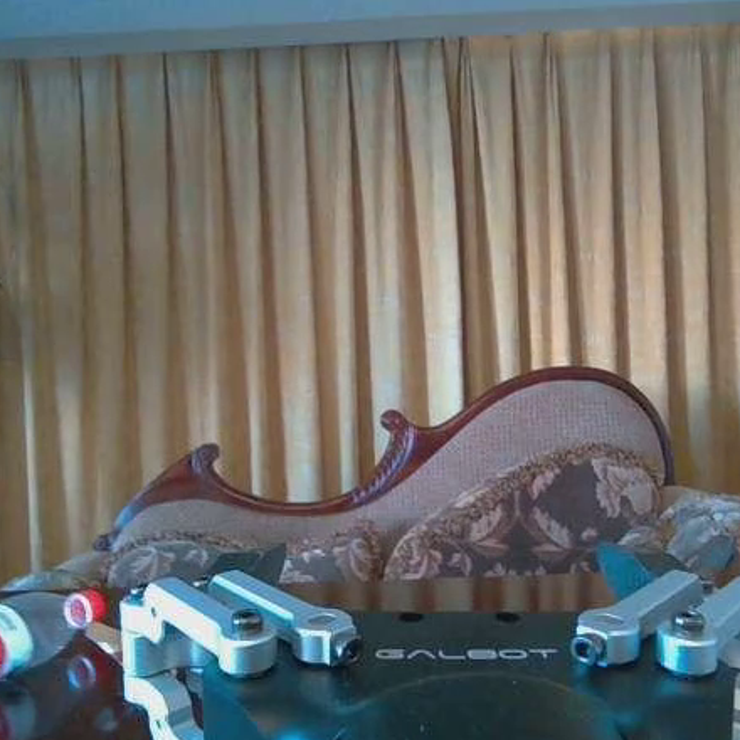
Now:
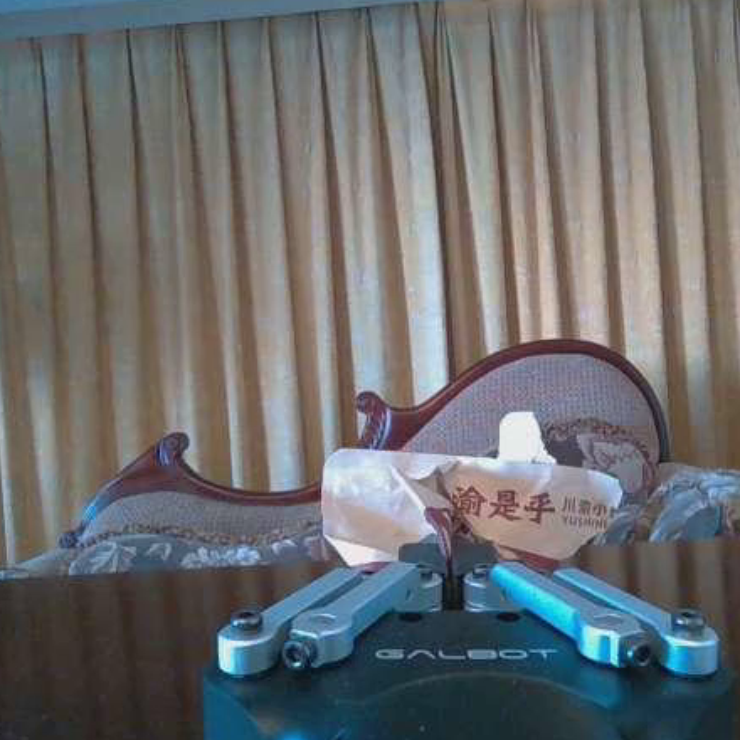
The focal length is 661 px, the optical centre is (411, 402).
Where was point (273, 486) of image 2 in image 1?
[291, 496]
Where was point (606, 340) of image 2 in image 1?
[613, 366]
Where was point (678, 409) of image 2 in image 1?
[680, 434]
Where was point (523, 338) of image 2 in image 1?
[536, 362]
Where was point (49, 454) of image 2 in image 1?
[74, 459]
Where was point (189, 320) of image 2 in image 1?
[215, 333]
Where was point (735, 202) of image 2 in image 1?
[738, 239]
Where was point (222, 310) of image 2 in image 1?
[248, 325]
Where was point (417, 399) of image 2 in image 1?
[434, 416]
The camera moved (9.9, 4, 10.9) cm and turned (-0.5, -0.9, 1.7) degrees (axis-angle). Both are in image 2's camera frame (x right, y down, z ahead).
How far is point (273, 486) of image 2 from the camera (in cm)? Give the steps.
Same point in image 1: (291, 496)
Lens distortion: small
With the camera's turn undone = (291, 496) rotated by (0.5, 0.9, -1.7) degrees = (305, 493)
Disparity in x = 305 - 273 = 32 px
Pixels from centre = 305 - 411 = -106 px
Depth = (focal length · move right - pixels from centre · move ahead) / disparity = (661 · 9.9 - (-106) · 10.9) / 32 = (6543.9 - (-1155.4)) / 32 = 7699.3 / 32 = 240.6 cm
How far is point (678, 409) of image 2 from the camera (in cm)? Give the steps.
Same point in image 1: (680, 434)
Lens distortion: small
With the camera's turn undone = (680, 434) rotated by (0.5, 0.9, -1.7) degrees = (693, 420)
Disparity in x = 693 - 678 = 15 px
Pixels from centre = 693 - 411 = 282 px
Depth = (focal length · move right - pixels from centre · move ahead) / disparity = (661 · 9.9 - 282 · 10.9) / 15 = (6543.9 - 3073.8) / 15 = 3470.1 / 15 = 231.3 cm
